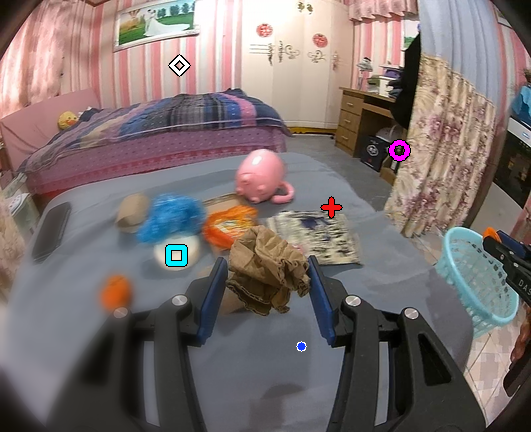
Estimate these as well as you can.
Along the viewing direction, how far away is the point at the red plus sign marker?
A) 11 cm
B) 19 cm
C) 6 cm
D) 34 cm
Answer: D) 34 cm
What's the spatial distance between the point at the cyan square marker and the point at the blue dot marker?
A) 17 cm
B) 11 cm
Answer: A) 17 cm
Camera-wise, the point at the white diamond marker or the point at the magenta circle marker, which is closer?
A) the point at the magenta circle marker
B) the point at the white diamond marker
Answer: A) the point at the magenta circle marker
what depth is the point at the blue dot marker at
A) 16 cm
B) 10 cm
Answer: A) 16 cm
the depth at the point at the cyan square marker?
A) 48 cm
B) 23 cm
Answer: B) 23 cm
